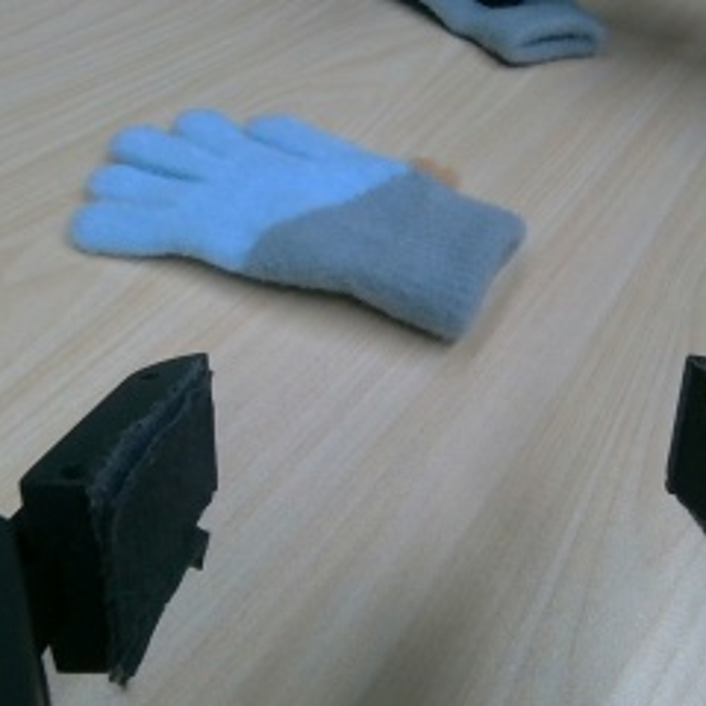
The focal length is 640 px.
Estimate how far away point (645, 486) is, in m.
0.161
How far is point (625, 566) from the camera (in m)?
0.148
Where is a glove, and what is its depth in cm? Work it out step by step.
Pixel: (266, 198)
Endpoints: (109, 165), (503, 261)
Apparent size = √((503 − 109)² + (261 − 165)²) = 406 px
True size ≈ 13.2 cm
Depth = focal length × true size / apparent size = 640 × 13.2 / 406 = 20.8 cm
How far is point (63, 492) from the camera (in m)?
0.062
